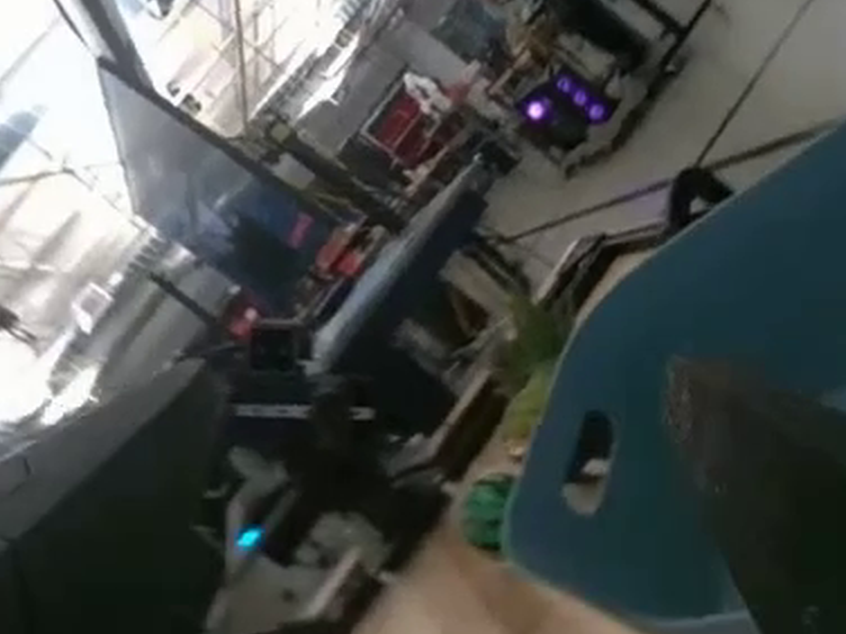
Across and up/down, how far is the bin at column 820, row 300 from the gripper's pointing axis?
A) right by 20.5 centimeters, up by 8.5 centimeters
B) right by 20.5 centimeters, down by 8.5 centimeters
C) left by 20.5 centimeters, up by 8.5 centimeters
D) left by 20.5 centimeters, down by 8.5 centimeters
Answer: B
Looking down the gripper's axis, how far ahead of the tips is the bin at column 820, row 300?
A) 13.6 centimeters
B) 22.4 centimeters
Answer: B
